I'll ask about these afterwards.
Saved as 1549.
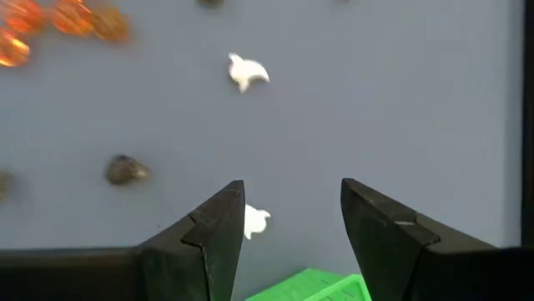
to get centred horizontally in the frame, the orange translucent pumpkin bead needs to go right.
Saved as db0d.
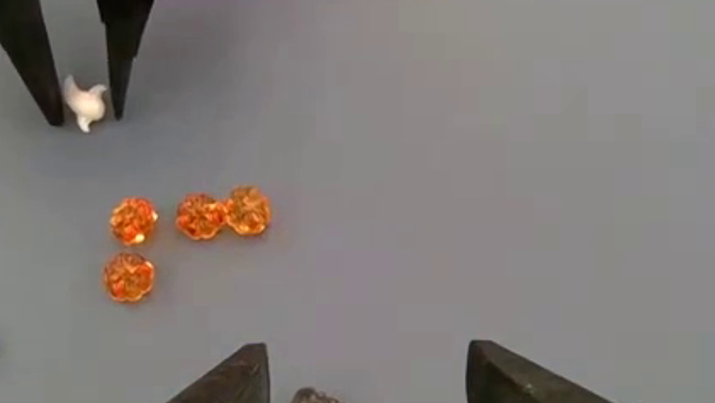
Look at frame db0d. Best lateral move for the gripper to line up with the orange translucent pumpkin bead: left.
